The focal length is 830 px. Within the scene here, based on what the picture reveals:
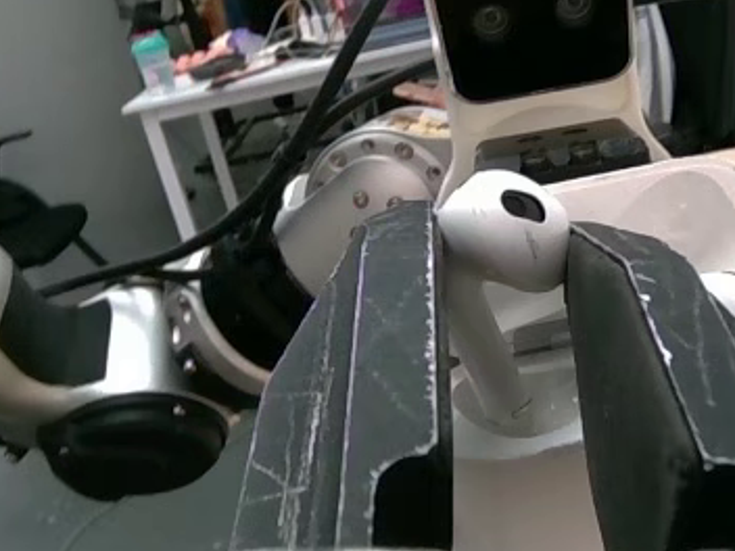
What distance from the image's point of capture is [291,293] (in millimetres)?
285

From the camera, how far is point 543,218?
0.10 metres

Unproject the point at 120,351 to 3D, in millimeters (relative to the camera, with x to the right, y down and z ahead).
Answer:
(-87, 26, 303)

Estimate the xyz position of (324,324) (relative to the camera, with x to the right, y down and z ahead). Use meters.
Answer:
(-0.004, 0.004, 0.074)

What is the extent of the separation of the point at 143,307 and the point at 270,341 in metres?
0.05

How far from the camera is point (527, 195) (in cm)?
9.6

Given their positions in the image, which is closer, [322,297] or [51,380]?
[322,297]

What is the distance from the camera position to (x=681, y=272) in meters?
0.08

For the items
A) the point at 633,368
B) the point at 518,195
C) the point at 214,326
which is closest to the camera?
the point at 633,368

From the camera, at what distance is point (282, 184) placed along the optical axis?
0.27 metres

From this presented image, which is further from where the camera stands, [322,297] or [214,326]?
[214,326]

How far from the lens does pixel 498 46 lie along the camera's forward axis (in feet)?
0.54

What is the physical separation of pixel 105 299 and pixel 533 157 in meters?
0.20

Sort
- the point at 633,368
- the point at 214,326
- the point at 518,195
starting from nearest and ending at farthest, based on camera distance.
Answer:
the point at 633,368 < the point at 518,195 < the point at 214,326

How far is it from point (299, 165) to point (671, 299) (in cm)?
20.5

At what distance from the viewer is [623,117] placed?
0.17 metres

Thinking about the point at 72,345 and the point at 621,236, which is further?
the point at 72,345

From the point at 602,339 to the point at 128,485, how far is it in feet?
0.90

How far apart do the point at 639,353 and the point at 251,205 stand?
214 millimetres

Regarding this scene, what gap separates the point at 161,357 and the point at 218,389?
2.3cm

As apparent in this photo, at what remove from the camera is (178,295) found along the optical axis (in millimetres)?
306

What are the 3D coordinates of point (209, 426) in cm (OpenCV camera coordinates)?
(-5.7, 5.5, 31.4)

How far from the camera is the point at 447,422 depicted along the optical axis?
0.209ft
